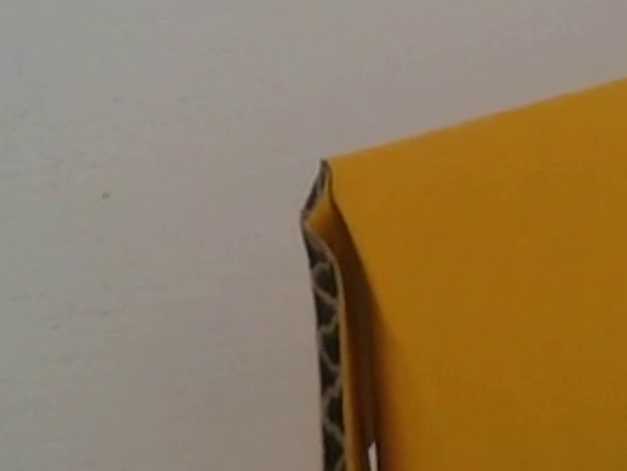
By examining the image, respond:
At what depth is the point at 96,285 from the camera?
137mm

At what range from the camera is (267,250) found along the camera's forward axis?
0.465 feet

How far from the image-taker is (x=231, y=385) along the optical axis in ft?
0.449

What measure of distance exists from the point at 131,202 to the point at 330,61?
0.042 m

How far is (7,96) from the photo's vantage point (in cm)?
14.2

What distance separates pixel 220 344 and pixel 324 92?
47 millimetres

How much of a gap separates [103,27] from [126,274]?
1.65 inches

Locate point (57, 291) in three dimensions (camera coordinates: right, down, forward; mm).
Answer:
(-40, 9, 137)

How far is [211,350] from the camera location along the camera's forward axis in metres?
0.137

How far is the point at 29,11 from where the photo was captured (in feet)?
0.477

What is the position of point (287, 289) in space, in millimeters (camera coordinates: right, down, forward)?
(-4, 9, 141)

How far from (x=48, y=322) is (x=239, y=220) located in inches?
1.34

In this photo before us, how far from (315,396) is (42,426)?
4.2cm

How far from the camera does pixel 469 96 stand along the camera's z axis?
0.498ft

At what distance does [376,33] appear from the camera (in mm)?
152

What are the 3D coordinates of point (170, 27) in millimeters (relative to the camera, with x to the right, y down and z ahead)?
(-24, -35, 148)

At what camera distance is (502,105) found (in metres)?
0.152
